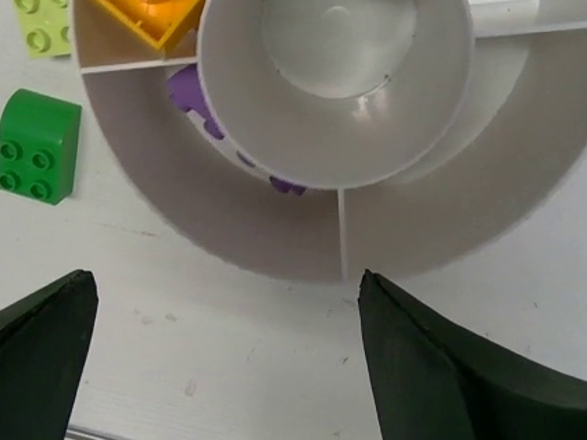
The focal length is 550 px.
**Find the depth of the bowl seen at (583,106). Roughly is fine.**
0.16 metres from the camera.

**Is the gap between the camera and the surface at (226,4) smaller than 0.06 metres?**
no

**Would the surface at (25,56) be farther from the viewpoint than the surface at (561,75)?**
yes

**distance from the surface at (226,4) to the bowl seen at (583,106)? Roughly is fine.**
Roughly 0.10 metres.

